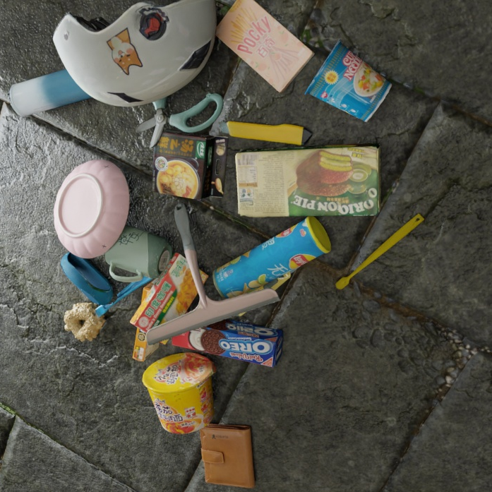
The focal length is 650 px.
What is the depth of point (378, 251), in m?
1.109
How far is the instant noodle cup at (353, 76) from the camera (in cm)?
102.9
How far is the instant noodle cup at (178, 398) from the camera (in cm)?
126.3
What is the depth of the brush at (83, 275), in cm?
128.1
